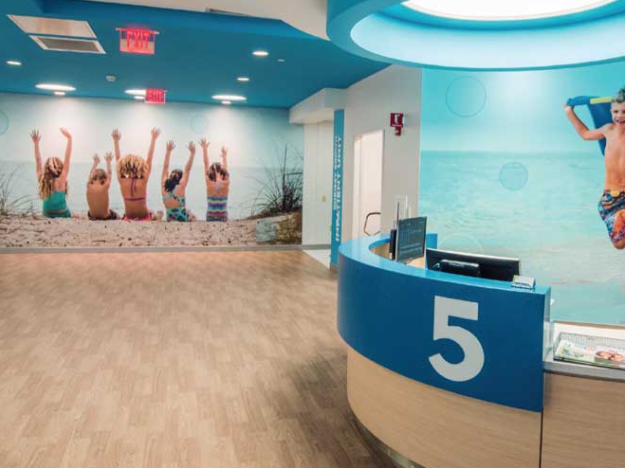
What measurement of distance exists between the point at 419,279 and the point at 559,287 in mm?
4347

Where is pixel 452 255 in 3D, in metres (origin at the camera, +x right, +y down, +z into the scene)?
(0.91, 0.14, 3.60)

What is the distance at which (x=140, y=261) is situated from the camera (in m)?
10.2

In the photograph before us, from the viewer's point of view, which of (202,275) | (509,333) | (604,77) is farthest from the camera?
(202,275)

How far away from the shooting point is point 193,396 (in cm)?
398

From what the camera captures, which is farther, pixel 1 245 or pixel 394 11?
pixel 1 245

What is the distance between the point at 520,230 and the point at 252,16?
3923mm

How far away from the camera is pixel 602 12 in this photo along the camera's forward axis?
391 cm

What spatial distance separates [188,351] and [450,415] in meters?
2.85

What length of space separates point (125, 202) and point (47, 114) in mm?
2372

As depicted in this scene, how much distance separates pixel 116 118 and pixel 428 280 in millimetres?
9894

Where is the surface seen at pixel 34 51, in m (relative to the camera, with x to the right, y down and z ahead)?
(-3.61, -2.37, 6.77)

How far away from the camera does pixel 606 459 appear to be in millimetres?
2576

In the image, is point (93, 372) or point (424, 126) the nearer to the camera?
point (93, 372)

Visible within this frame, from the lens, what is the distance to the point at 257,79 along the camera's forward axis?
8.54m

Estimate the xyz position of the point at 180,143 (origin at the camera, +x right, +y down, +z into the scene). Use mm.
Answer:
(-2859, -1960, 11525)

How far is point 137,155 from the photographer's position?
11281 mm

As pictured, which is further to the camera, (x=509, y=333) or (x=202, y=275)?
(x=202, y=275)

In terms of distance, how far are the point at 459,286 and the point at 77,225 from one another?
400 inches

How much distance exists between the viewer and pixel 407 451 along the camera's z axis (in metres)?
3.09

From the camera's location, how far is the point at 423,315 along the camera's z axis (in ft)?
9.44

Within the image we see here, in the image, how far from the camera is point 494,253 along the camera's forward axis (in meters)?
6.53

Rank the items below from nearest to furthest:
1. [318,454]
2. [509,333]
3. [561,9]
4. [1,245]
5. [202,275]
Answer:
1. [509,333]
2. [318,454]
3. [561,9]
4. [202,275]
5. [1,245]
